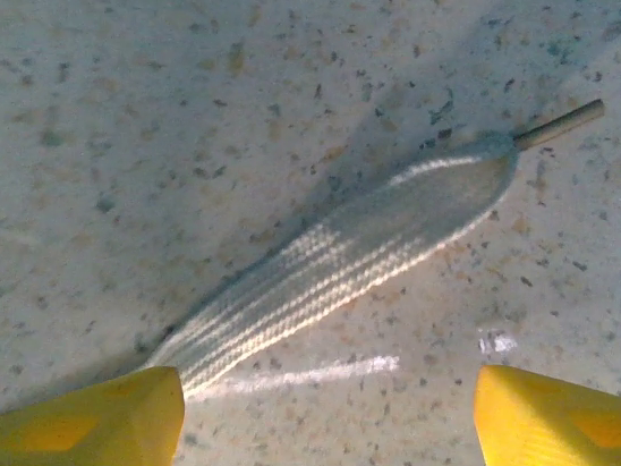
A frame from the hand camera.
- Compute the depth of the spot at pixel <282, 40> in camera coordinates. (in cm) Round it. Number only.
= 8
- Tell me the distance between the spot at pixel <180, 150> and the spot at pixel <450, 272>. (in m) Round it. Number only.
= 0.07
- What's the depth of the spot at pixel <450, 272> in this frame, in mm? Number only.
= 101
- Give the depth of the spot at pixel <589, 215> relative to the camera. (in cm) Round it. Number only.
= 9
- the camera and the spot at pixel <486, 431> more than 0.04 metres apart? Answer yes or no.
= yes
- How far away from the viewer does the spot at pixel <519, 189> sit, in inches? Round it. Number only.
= 4
